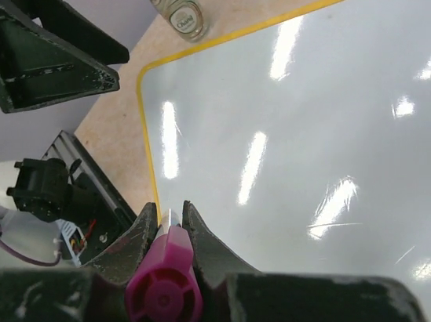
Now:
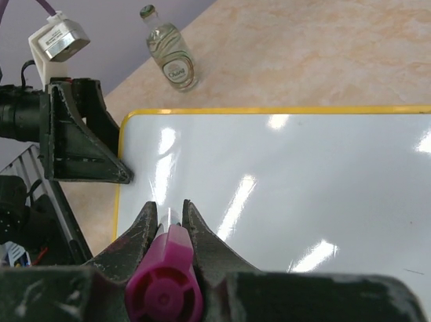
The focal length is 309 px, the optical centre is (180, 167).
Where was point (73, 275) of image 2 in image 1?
on the gripper
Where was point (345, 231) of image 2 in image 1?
[395, 122]
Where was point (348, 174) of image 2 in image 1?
[388, 57]
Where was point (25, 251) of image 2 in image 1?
[76, 227]
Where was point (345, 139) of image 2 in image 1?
[379, 18]
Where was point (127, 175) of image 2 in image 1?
moved
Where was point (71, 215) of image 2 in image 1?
[111, 186]
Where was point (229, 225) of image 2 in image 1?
[266, 147]
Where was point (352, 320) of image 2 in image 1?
on the gripper
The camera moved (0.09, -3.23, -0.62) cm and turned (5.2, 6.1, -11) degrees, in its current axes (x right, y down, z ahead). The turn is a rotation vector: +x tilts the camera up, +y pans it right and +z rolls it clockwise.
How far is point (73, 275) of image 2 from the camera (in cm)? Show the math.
In image 1: it moves with the camera, so can't triangulate
Estimated depth ≈ 3.5 cm
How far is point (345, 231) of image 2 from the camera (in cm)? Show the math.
In image 1: (395, 122)
Lens distortion: small
With the camera's turn undone = (395, 122) rotated by (-5.2, -6.1, 11) degrees = (351, 188)
Shift in y = 188 − 231 = -43 px
Pixels from centre = 188 − 167 = 21 px
Depth = (focal length × move down − pixels from centre × move ahead) / shift = (309 × (-3.23) − 21 × (-0.62)) / (-43) = (-998.07 − (-13.02)) / (-43) = -985.05 / (-43) = 22.9 cm
